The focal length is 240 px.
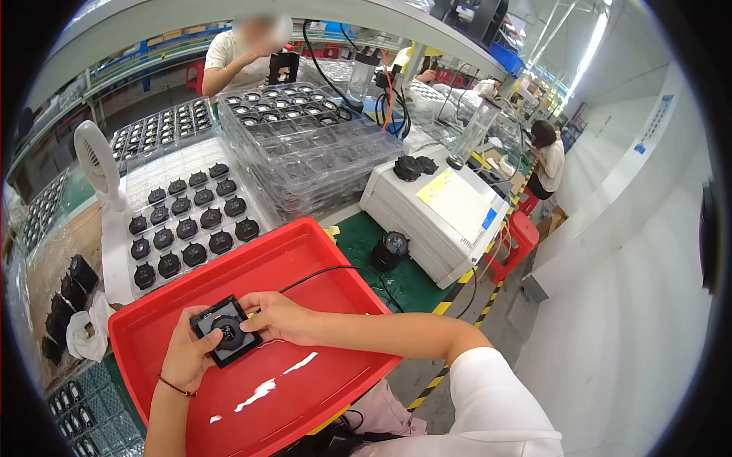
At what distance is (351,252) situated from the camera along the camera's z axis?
1.631 ft

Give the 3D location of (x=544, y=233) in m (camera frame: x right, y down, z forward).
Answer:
(1.917, -0.016, 1.882)

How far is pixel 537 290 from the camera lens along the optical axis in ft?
5.20

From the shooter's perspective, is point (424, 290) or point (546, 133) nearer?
point (424, 290)

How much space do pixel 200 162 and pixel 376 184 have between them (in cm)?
45.3

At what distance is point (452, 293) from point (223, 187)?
0.57m

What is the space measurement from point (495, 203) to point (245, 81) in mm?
1166

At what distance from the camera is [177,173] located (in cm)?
44.0

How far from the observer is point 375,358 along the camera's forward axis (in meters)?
0.33

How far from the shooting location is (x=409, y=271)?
49.7cm

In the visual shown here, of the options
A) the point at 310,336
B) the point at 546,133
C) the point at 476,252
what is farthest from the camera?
the point at 546,133

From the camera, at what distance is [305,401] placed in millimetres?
266

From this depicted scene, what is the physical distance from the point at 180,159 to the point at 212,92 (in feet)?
1.30

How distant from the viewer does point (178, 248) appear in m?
0.34

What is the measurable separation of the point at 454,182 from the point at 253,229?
458mm

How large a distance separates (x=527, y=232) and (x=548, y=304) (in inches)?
35.97

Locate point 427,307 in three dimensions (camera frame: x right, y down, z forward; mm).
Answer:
(144, 155, 470)

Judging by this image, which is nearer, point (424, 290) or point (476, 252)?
point (476, 252)

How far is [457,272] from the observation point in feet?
1.41

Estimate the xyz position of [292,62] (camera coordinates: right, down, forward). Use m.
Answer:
(-0.250, -0.641, 0.668)

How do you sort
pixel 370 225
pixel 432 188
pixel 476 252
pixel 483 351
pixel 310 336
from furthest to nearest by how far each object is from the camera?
pixel 370 225 > pixel 432 188 > pixel 476 252 > pixel 310 336 > pixel 483 351

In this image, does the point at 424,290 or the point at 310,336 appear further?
the point at 424,290

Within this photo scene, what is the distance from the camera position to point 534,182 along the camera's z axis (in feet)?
5.83
